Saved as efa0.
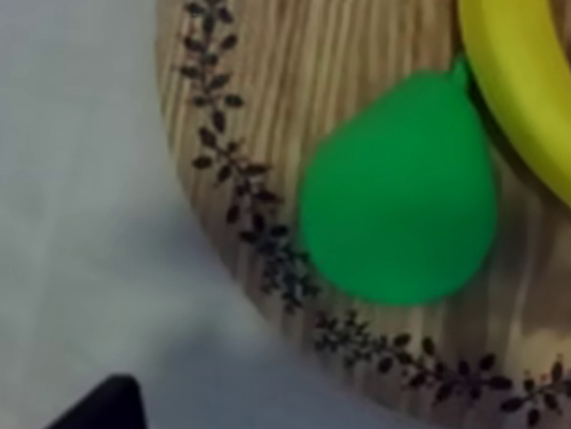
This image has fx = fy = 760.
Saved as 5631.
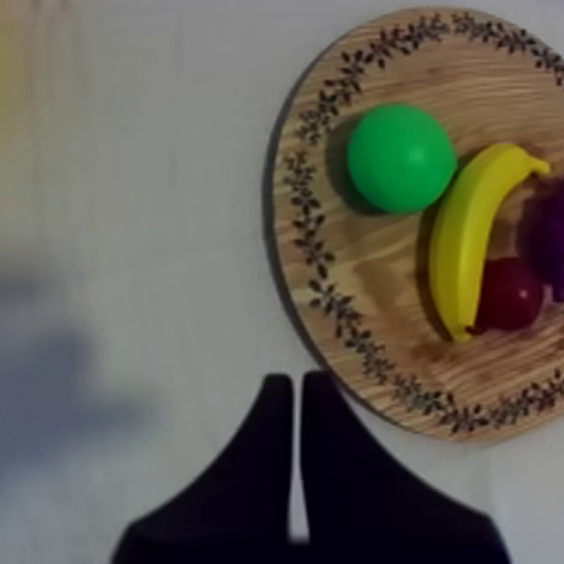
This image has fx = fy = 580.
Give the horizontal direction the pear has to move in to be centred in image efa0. Left.
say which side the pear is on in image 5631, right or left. Right.
